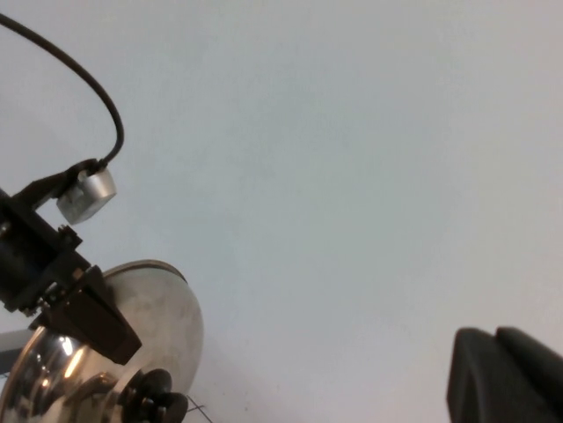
nearer of the surface at (91,210) and the surface at (383,372) = surface at (91,210)
nearer of the surface at (464,352) and the surface at (303,159) = surface at (464,352)
nearer of the surface at (127,99) and the surface at (418,147) = surface at (418,147)
